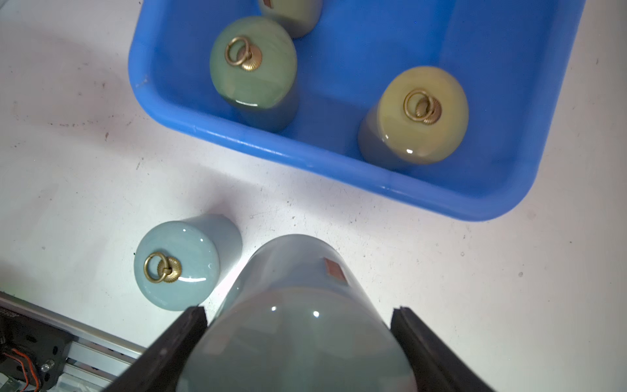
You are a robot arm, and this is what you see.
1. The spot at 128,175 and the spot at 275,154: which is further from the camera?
spot at 128,175
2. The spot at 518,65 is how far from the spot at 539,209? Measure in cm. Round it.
21
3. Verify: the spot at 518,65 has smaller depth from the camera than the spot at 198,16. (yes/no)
Yes
